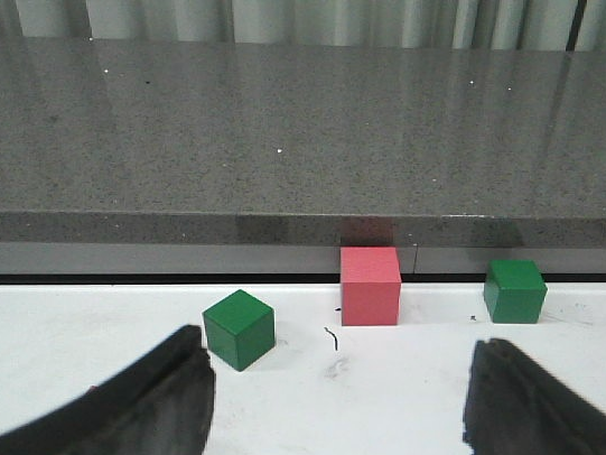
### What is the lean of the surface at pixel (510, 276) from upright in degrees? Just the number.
88

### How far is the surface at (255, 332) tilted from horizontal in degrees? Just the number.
87

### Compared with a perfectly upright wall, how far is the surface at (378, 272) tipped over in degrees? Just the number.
90

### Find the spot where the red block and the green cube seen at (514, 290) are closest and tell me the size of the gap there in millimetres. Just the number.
98

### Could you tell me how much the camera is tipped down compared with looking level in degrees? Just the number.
33

